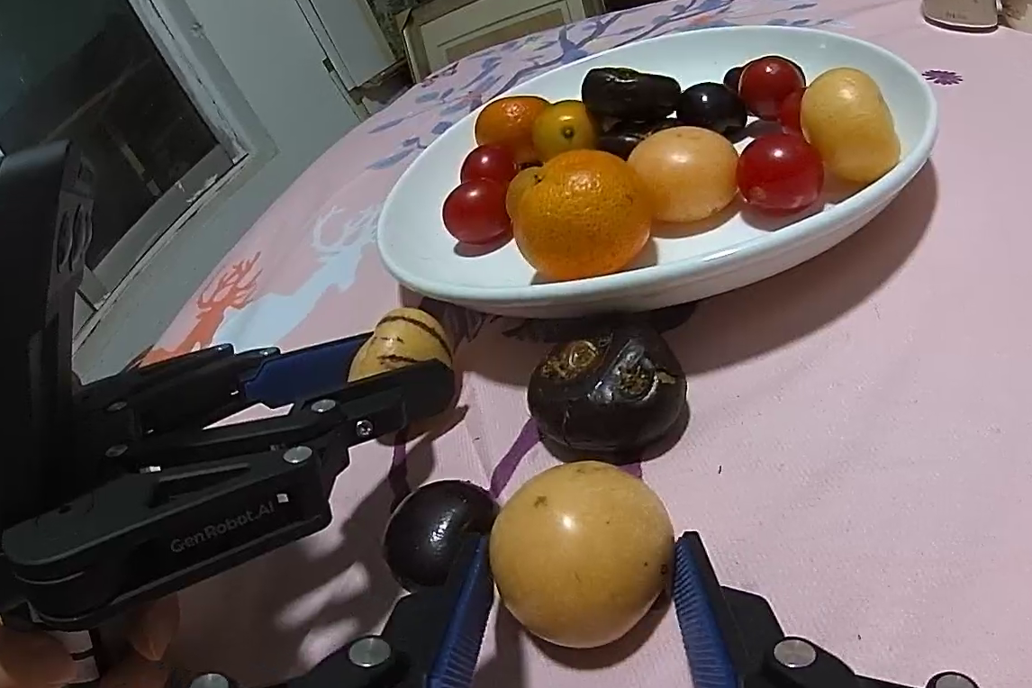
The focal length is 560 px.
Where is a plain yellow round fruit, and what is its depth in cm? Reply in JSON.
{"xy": [583, 540], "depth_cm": 10.6}
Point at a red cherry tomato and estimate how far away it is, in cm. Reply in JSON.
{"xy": [778, 170], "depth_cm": 16.7}
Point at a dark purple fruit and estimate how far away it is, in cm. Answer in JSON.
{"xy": [428, 528], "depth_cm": 13.1}
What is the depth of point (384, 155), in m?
0.433
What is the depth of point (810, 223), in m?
0.132
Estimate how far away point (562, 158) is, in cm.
17.1
